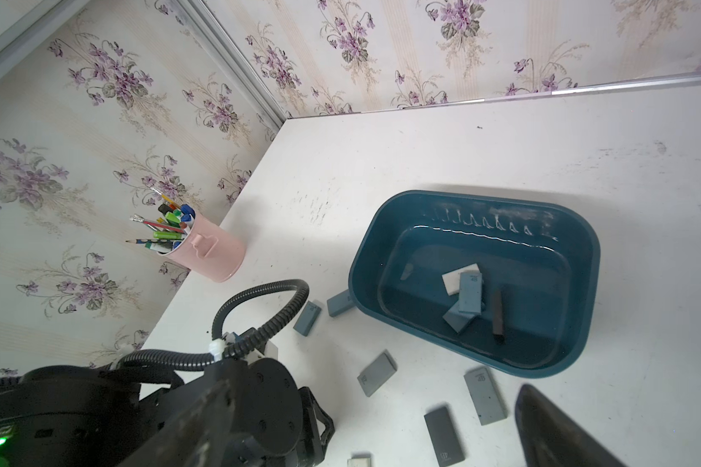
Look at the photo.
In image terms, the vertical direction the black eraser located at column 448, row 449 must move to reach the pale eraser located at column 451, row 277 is up.
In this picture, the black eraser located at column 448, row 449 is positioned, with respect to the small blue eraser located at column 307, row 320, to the right.
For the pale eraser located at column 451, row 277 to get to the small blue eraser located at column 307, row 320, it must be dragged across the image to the left.
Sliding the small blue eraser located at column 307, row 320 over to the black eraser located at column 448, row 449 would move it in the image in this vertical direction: down.
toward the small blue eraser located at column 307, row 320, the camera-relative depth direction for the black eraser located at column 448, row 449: farther
